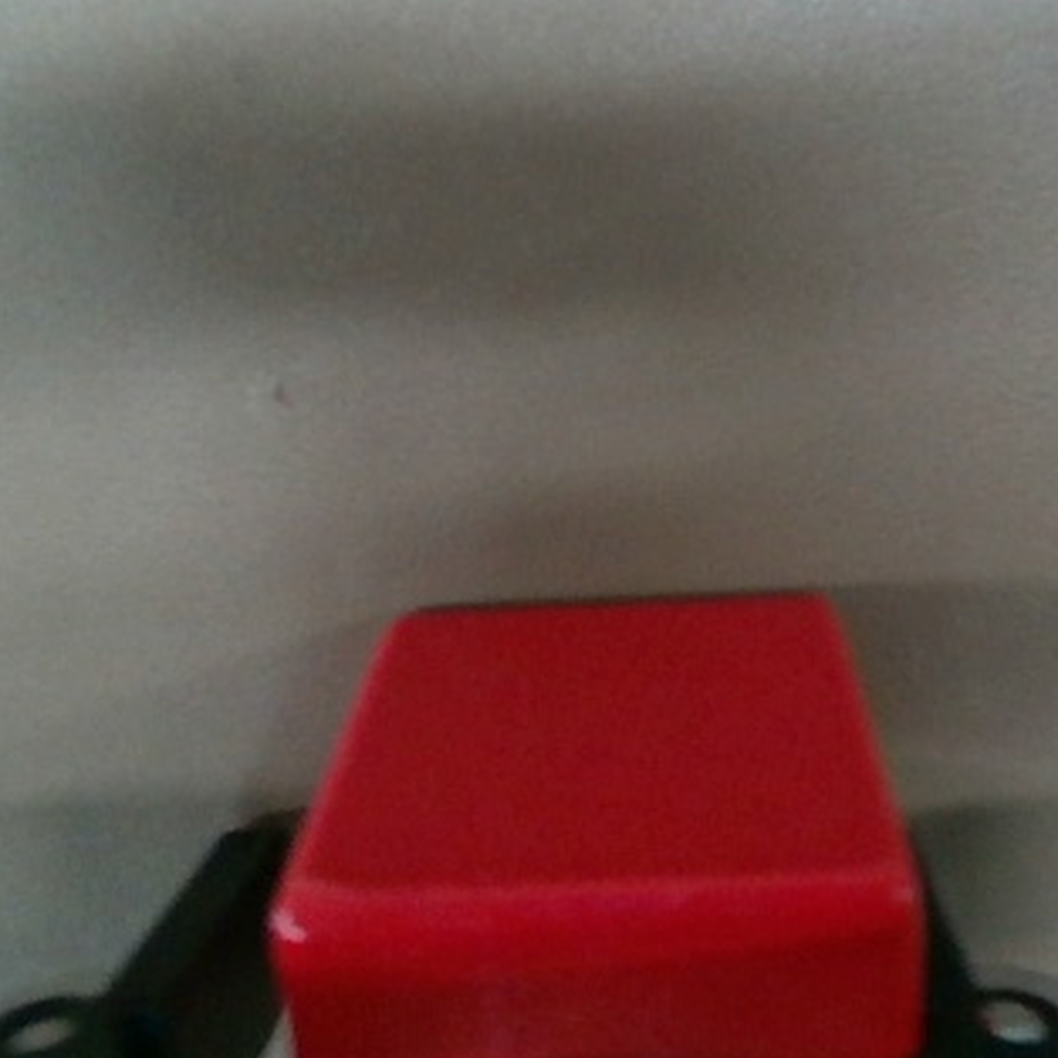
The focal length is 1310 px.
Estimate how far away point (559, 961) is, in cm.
10.5
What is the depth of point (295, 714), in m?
0.152
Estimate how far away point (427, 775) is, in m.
0.122
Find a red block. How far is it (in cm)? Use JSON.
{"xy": [593, 924], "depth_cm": 10.5}
